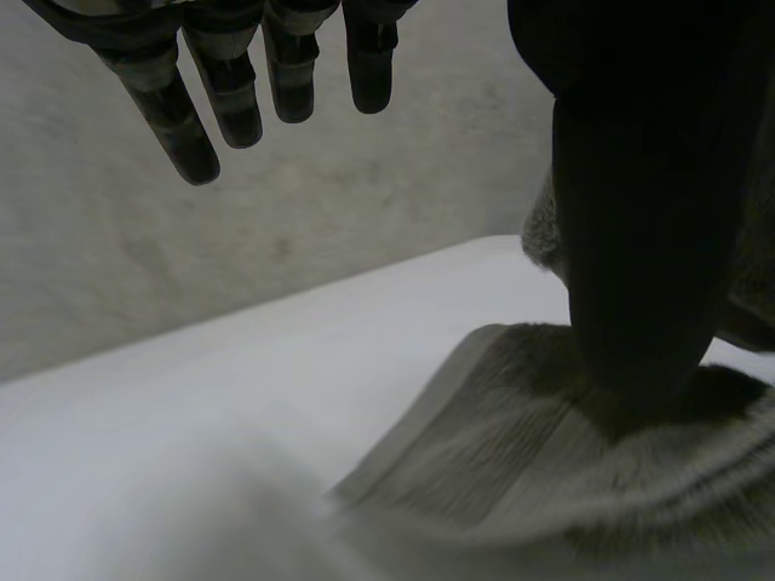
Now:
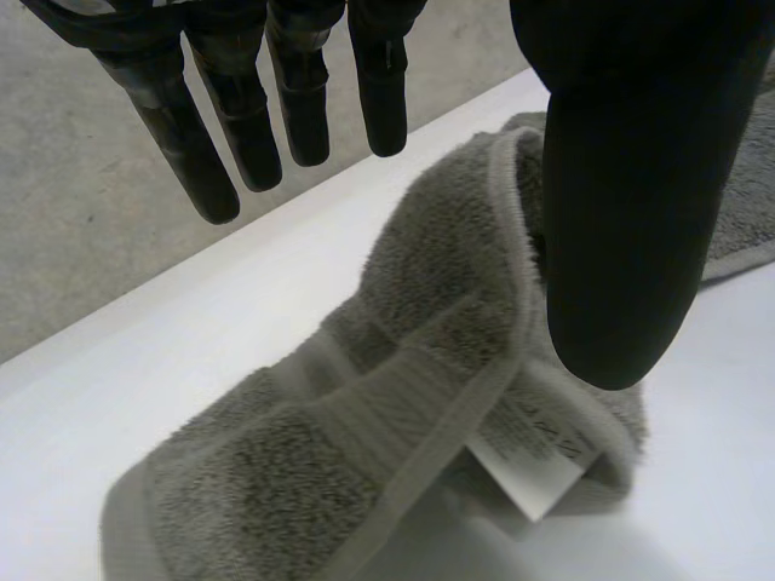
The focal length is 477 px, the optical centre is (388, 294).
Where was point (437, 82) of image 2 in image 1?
[358, 242]
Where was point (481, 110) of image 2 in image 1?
[395, 280]
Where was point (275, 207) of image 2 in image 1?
[142, 339]
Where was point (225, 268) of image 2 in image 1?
[32, 414]
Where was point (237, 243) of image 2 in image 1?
[72, 379]
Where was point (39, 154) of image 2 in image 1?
out of view
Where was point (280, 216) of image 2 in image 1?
[141, 353]
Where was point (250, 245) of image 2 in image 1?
[83, 386]
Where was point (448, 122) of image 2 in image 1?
[360, 285]
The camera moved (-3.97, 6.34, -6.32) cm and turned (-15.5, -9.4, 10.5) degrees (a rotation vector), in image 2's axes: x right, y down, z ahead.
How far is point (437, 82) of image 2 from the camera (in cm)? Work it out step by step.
Same point in image 1: (358, 242)
Lens distortion: small
Corrected for the turn = (358, 242) rotated by (15.5, 9.4, -10.5) degrees = (415, 104)
Shift in x = 415 − 437 = -22 px
Pixels from centre = 415 − 388 = 27 px
Depth = (focal length × move right − pixels from centre × move ahead) / shift = (477 × (-3.97) − 27 × (-6.32)) / (-22) = (-1893.69 − (-170.64)) / (-22) = -1723.05 / (-22) = 78.3 cm
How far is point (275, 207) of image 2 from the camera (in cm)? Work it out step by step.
Same point in image 1: (142, 339)
Lens distortion: small
Corrected for the turn = (142, 339) rotated by (15.5, 9.4, -10.5) degrees = (234, 245)
Shift in x = 234 − 275 = -41 px
Pixels from centre = 234 − 388 = -154 px
Depth = (focal length × move right − pixels from centre × move ahead) / shift = (477 × (-3.97) − (-154) × (-6.32)) / (-41) = (-1893.69 − 973.28) / (-41) = -2866.97 / (-41) = 69.9 cm
